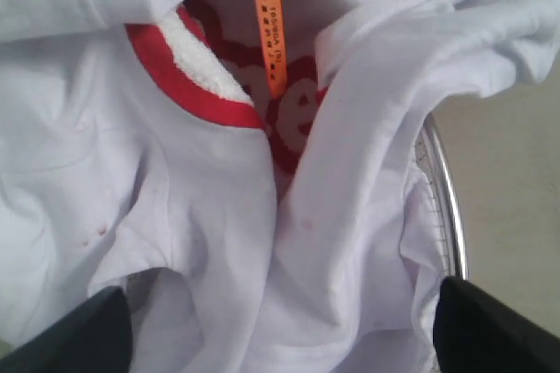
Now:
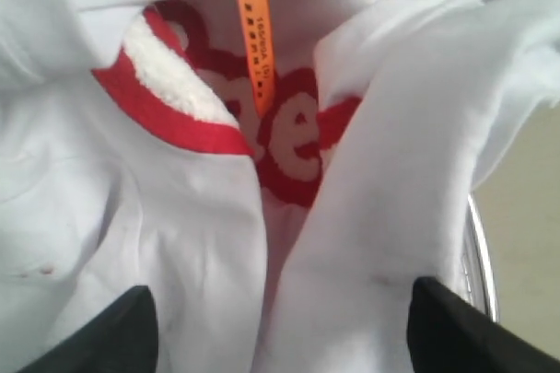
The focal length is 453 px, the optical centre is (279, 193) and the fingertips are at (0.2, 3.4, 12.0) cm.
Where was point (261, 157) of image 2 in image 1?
[269, 133]
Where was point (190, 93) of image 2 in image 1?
[216, 76]
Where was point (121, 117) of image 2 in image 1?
[158, 95]
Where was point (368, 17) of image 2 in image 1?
[360, 14]
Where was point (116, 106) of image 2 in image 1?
[155, 85]
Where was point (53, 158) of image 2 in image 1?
[99, 128]
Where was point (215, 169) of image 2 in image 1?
[235, 140]
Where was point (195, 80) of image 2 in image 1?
[219, 66]
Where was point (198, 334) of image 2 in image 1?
[218, 278]
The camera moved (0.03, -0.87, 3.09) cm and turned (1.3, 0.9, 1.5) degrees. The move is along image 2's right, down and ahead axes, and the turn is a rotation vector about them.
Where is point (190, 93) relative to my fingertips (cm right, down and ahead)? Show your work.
Same point in image 1: (216, 76)
Lens distortion: small
Without the rotation = (216, 76) rotated by (-1.3, -0.9, -1.5) degrees = (206, 88)
Shift in x = 206 - 190 = 16 px
Pixels from centre = 206 - 279 = -73 px
Depth = (focal length * move right - pixels from centre * move ahead) / shift = (453 * 0.03 - (-73) * 3.09) / 16 = (13.59 - (-225.57)) / 16 = 239.16 / 16 = 14.9 cm
Right of the camera = (x - centre x) * depth / focal length = (190 - 279) * 14.9 / 453 = -2.9 cm
Down from the camera = (y - centre y) * depth / focal length = (93 - 193) * 14.9 / 453 = -3.3 cm
Offset = (right, down, depth) - fingertips = (-2.9, -3.3, 14.9) - (0.2, 3.4, 12.0) = (-3.1, -6.7, 2.9) cm
Between the fingers? no
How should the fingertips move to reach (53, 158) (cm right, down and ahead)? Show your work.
Same point in image 1: (99, 128)
Lens distortion: small
Without the rotation = (99, 128) rotated by (-1.3, -0.9, -1.5) degrees = (90, 143)
Shift in x = 90 - 53 = 37 px
Pixels from centre = 90 - 279 = -189 px
Depth = (focal length * move right - pixels from centre * move ahead) / shift = (453 * 0.03 - (-189) * 3.09) / 37 = (13.59 - (-584.01)) / 37 = 597.6 / 37 = 16.2 cm
Right of the camera = (x - centre x) * depth / focal length = (53 - 279) * 16.2 / 453 = -8.1 cm
Down from the camera = (y - centre y) * depth / focal length = (158 - 193) * 16.2 / 453 = -1.3 cm
Offset = (right, down, depth) - fingertips = (-8.1, -1.3, 16.2) - (0.2, 3.4, 12.0) = (-8.3, -4.7, 4.2) cm
Between the fingers? no
